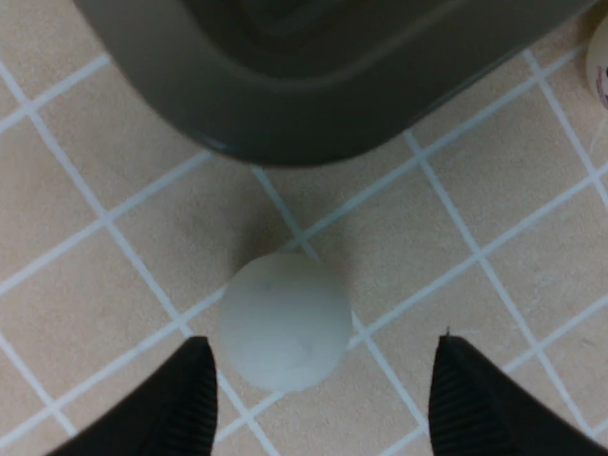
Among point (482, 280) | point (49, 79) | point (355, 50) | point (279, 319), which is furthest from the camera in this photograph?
point (482, 280)

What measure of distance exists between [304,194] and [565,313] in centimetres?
10.2

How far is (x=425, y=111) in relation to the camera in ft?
0.32

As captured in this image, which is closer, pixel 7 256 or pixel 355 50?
pixel 355 50

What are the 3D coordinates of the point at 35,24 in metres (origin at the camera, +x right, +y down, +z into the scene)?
(-0.080, -0.061, 0.173)

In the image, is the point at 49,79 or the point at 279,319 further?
the point at 49,79

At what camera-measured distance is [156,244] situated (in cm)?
18.3

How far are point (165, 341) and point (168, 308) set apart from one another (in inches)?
0.43

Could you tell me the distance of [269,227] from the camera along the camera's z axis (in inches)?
7.33

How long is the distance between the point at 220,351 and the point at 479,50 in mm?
128

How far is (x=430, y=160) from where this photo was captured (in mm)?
191

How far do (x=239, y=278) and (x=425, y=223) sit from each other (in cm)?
6.8

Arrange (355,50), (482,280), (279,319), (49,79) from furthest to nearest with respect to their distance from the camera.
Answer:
(482,280)
(49,79)
(279,319)
(355,50)

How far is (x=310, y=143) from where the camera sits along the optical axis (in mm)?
96

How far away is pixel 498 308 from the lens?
19.8cm

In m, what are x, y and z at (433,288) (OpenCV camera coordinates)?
(0.044, 0.021, 0.194)

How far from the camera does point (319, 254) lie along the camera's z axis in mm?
189

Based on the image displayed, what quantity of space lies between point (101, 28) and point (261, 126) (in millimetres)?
29

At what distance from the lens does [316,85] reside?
9.6 centimetres

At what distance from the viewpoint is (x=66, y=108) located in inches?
6.94

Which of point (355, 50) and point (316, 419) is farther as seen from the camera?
point (316, 419)

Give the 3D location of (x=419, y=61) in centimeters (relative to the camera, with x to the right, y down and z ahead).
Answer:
(2.0, -2.8, 9.8)

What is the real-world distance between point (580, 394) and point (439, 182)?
0.09 meters
